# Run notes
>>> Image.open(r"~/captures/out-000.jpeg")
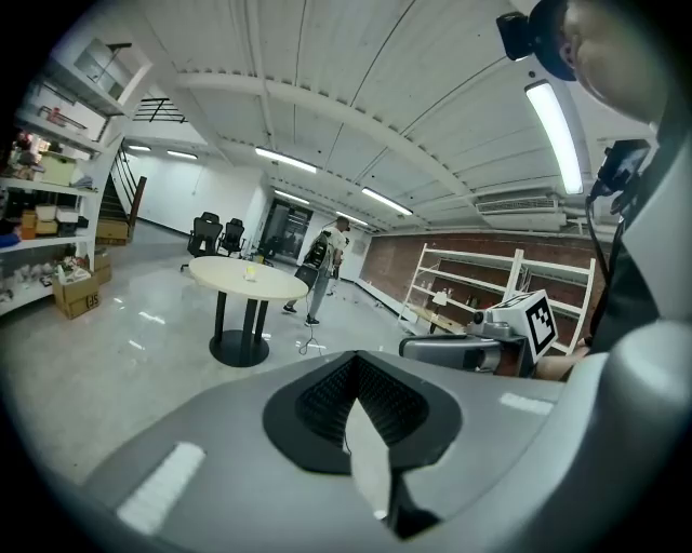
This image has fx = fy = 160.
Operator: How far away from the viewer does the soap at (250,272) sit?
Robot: Maybe 1.10 m.
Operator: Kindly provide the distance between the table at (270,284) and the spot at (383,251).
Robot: The distance is about 5.77 m.
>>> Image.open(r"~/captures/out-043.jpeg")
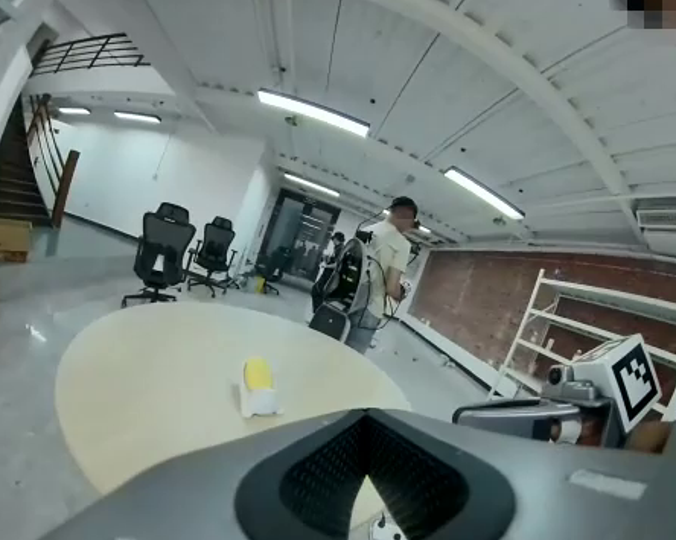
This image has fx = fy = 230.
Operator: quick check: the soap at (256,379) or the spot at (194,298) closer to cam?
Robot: The soap at (256,379) is nearer.
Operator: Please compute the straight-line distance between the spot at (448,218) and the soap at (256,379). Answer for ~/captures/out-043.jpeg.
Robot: It comes to 5.37 m.
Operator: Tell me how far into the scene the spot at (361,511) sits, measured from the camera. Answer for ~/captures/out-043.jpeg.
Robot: 0.25 m from the camera.
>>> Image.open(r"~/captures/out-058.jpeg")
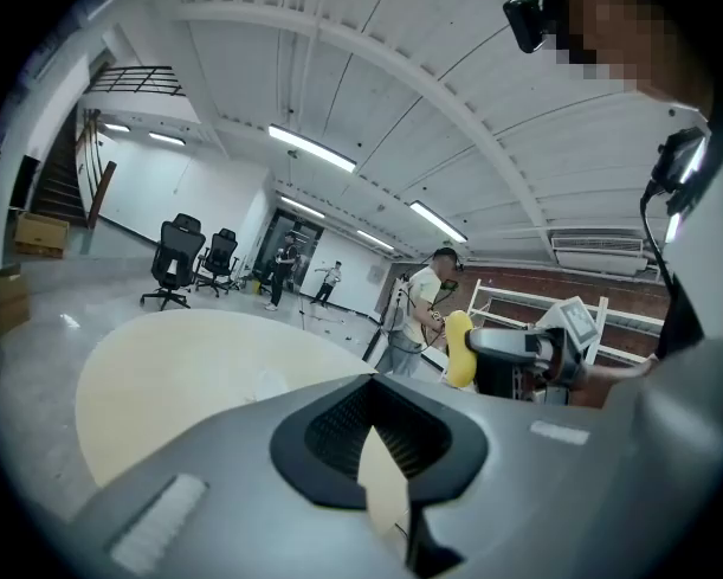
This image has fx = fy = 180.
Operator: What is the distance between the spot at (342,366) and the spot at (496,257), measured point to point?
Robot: Close to 4.31 m.
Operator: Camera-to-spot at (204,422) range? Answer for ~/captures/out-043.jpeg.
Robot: It's 0.35 m away.
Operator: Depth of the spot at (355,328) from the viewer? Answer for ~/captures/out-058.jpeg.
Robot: I'd say 4.68 m.
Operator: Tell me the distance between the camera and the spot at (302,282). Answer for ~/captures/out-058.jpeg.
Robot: The spot at (302,282) sits about 5.16 m away.
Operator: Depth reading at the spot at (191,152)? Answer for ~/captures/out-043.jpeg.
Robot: The depth is 4.00 m.
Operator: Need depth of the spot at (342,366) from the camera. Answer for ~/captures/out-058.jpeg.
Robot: Close to 0.77 m.
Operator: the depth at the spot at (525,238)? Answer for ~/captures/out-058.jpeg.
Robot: I'd say 2.43 m.
